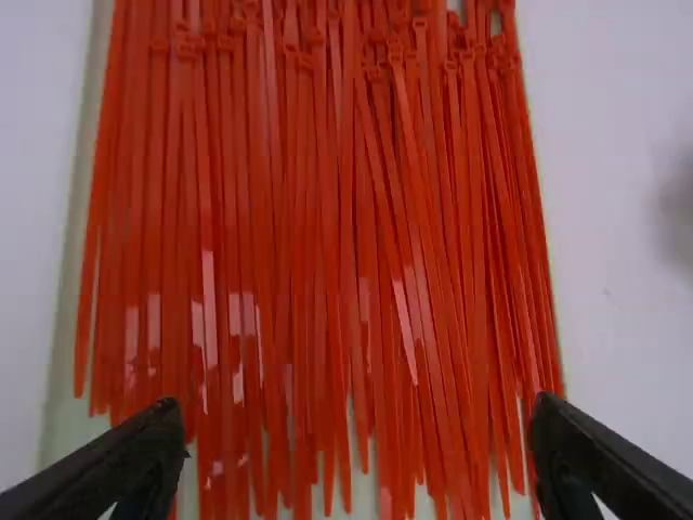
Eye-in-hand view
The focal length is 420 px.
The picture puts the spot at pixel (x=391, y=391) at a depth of 21.9 centimetres.
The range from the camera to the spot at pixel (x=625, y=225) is 28.6 centimetres.
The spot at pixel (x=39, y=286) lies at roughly 19.7 centimetres from the camera.
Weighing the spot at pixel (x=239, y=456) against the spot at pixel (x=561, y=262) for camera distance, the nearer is the spot at pixel (x=239, y=456).
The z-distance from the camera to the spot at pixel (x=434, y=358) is 22.6 centimetres.
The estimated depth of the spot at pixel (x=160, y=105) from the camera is 22.5 centimetres.
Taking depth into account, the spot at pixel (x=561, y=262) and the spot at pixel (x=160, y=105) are 25.4 centimetres apart.
